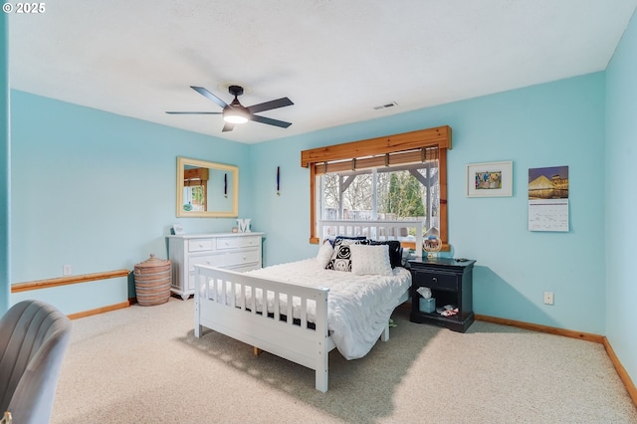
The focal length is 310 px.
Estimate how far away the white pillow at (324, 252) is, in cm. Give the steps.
Edge pixels: (329, 240), (319, 268)
Real size ≈ 35.6 cm
Size in the image = √((329 − 319)² + (268 − 240)²) = 30 px
Distance = focal length × real size / size in the image = 310 × 35.6 / 30 = 367.9 cm
